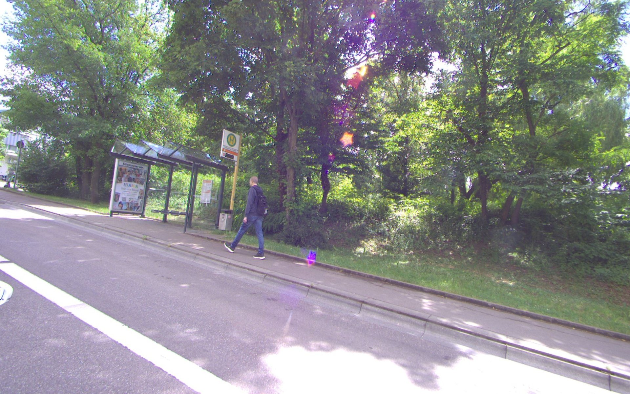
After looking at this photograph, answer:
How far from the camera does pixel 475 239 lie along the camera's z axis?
11886 mm

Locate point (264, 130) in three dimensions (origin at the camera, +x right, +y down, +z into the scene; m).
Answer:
(-2.39, -3.33, 14.94)

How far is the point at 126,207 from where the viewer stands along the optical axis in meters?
13.2

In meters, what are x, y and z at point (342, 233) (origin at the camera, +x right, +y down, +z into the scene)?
(1.05, 1.11, 13.36)

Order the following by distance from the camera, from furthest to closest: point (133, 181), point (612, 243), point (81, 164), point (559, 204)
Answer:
point (81, 164) → point (133, 181) → point (612, 243) → point (559, 204)

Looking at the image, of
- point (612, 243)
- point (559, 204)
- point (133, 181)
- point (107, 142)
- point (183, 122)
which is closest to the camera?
point (559, 204)

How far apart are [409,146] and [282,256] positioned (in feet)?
46.1

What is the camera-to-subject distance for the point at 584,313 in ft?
19.8

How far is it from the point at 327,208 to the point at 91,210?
10.2 metres

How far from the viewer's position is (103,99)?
1641 cm

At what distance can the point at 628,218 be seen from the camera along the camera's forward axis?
1057 centimetres

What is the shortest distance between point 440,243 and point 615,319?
6.03 m

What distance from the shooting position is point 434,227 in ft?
43.1

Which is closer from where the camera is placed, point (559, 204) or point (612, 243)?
point (559, 204)

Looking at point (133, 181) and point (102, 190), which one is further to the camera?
point (102, 190)

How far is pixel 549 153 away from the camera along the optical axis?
10.6 m

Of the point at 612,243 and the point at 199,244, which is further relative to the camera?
the point at 612,243

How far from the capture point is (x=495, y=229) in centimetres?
1207

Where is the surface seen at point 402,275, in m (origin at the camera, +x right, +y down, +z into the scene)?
(1.98, 1.55, 7.48)

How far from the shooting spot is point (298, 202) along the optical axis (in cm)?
1134

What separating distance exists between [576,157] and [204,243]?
1320cm

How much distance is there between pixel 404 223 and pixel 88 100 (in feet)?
57.2

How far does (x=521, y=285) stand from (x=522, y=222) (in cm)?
513
